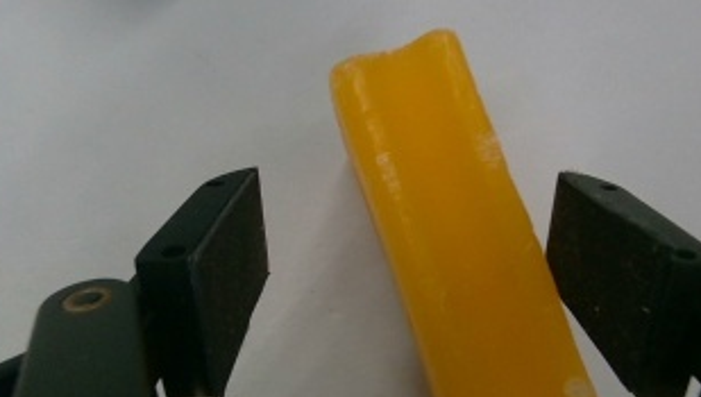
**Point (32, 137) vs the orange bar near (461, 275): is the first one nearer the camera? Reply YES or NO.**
NO.

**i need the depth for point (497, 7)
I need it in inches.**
Approx. 7.1in.

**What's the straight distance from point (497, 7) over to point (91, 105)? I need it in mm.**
Approx. 150mm.

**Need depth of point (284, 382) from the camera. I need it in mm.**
Approx. 159mm.

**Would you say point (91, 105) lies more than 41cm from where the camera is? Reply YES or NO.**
NO.

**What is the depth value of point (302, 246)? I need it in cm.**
Approx. 16.8cm.

